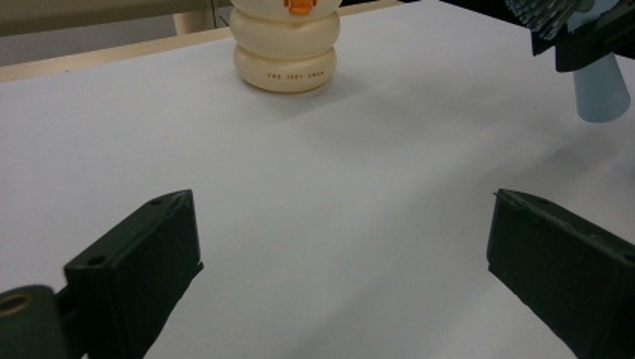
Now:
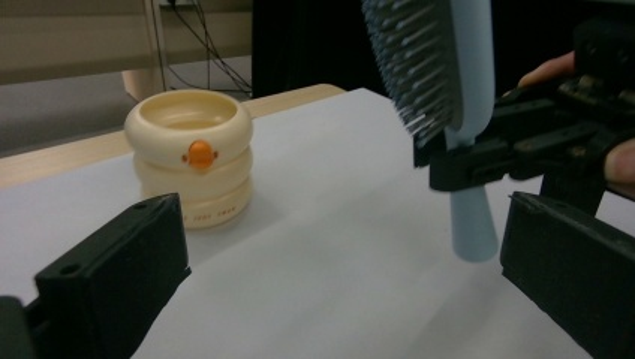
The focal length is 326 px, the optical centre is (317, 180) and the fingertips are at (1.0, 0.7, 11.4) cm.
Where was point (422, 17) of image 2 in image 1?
out of view
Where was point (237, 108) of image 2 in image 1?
out of view
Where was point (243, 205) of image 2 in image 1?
[329, 75]
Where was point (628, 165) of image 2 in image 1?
out of view
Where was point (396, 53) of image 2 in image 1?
out of view
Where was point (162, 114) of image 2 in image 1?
out of view
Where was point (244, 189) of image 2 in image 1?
[331, 57]
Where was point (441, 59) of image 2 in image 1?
out of view
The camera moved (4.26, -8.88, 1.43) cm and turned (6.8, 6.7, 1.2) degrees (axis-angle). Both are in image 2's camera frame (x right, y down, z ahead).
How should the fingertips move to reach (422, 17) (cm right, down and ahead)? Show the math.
Match in image 1: out of view, so can't triangulate
Estimated depth ≈ 12.3 cm
Right of the camera = (x − centre x) × depth ÷ focal length = (422 − 317) × 12.3 ÷ 326 = 4.0 cm
Down from the camera = (y − centre y) × depth ÷ focal length = (17 − 180) × 12.3 ÷ 326 = -6.2 cm
From the fingertips = (right, down, depth) − fingertips = (4.0, -6.2, 12.3) − (1.0, 0.7, 11.4) = (3.0, -6.9, 0.9) cm
If I closed now, would that point be between the fingertips? no
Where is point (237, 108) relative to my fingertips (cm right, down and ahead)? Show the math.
Match in image 1: out of view, so can't triangulate
Estimated depth ≈ 28.7 cm
Right of the camera = (x − centre x) × depth ÷ focal length = (237 − 317) × 28.7 ÷ 326 = -7.0 cm
Down from the camera = (y − centre y) × depth ÷ focal length = (108 − 180) × 28.7 ÷ 326 = -6.3 cm
From the fingertips = (right, down, depth) − fingertips = (-7.0, -6.3, 28.7) − (1.0, 0.7, 11.4) = (-8.0, -7.0, 17.3) cm
If I closed now, would that point be between the fingertips? no
